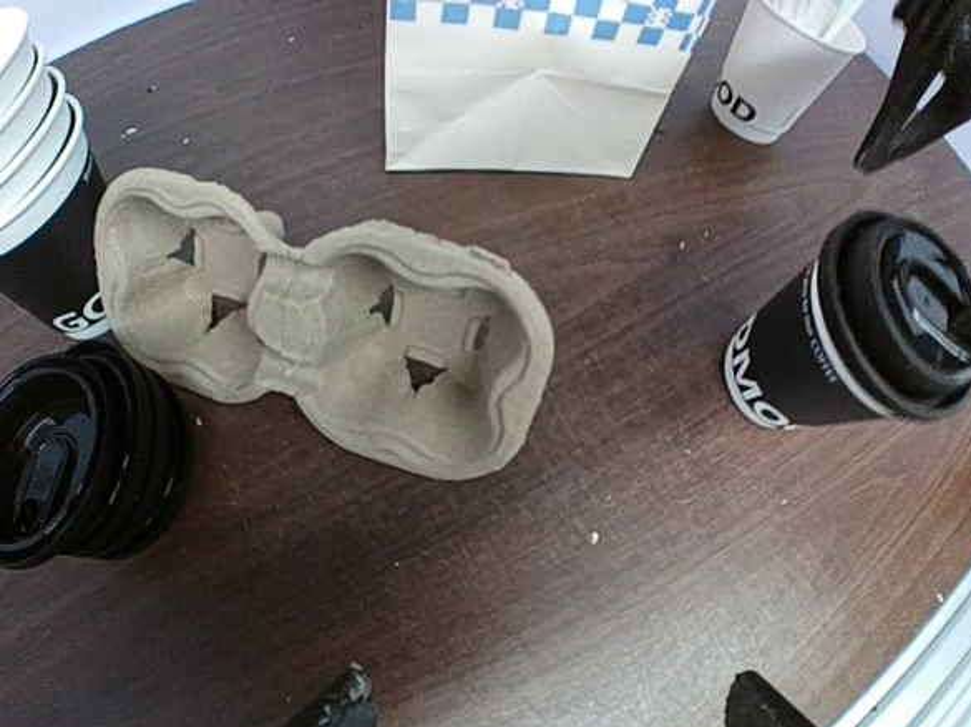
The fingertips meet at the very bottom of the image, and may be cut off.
Question: How far to the side of the end effector does the pulp carrier at (317, 332) lie, in mm? No need to be exact. Return JSON. Positive means right.
Answer: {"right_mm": -93}

Question: how far is the pulp carrier at (317, 332) in front of gripper along the direction its pointing
Measure in mm. No need to be exact. Return JSON.
Answer: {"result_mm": 140}

Question: wrist view, fingers at the pulp carrier at (317, 332), up or down? Return JSON.
Answer: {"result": "up"}

